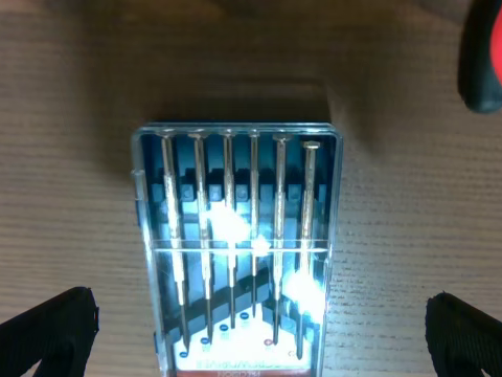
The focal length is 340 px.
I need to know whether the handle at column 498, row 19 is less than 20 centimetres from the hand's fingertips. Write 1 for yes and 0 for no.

1

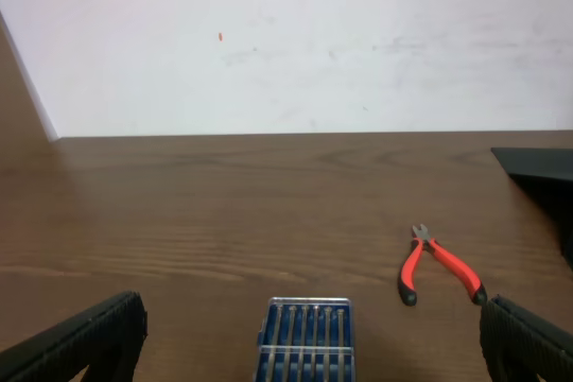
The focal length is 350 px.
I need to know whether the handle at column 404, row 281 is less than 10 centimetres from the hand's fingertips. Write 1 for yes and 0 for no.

0

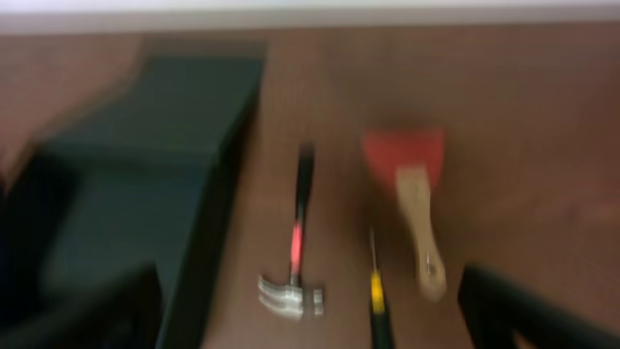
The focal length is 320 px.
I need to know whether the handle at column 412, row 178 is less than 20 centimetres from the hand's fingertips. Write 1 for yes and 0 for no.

0

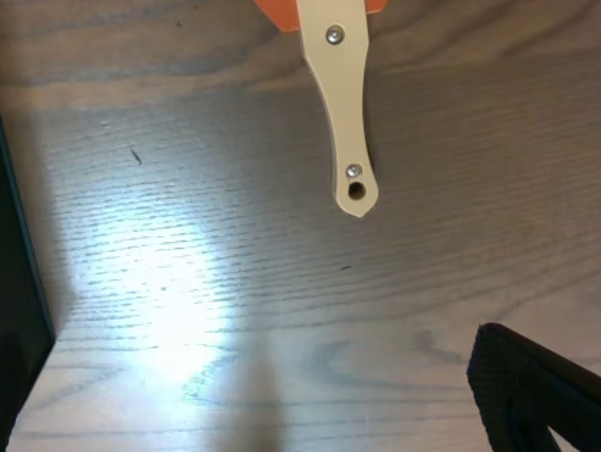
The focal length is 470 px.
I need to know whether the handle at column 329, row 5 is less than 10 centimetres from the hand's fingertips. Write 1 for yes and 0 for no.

0

